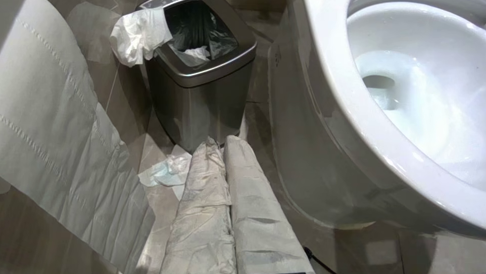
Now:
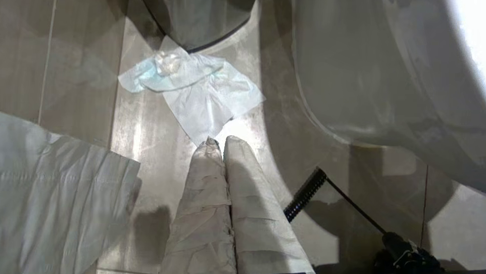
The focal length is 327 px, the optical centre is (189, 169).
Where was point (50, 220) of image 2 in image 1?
[109, 195]
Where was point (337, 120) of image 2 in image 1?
[313, 204]
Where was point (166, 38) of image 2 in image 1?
[176, 146]
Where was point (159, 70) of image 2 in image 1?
[170, 170]
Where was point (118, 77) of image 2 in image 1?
[138, 175]
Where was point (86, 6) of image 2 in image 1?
[122, 118]
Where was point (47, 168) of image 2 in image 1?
[114, 160]
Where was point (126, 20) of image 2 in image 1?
[146, 135]
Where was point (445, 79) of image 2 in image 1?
[347, 136]
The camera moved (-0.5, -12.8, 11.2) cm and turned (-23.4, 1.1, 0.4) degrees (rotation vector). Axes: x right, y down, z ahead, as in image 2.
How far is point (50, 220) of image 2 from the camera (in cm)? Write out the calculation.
Same point in image 1: (109, 195)
Lens distortion: small
Without the rotation = (109, 195) rotated by (23.4, -1.1, -0.4) degrees = (97, 58)
Disparity in y = 58 - 220 = -162 px
Pixels from centre = 58 - 169 = -111 px
Depth = (focal length * move down - pixels from centre * move ahead) / disparity = (327 * (-12.8) - (-111) * 11.2) / (-162) = (-4185.6 - (-1243.2)) / (-162) = -2942.4 / (-162) = 18.2 cm
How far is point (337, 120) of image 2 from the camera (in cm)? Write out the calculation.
Same point in image 1: (313, 204)
Lens distortion: small
Without the rotation = (313, 204) rotated by (23.4, -1.1, -0.4) degrees = (311, 67)
Disparity in y = 67 - 120 = -53 px
Pixels from centre = 67 - 169 = -102 px
Depth = (focal length * move down - pixels from centre * move ahead) / disparity = (327 * (-12.8) - (-102) * 11.2) / (-53) = (-4185.6 - (-1142.4)) / (-53) = -3043.2 / (-53) = 57.4 cm
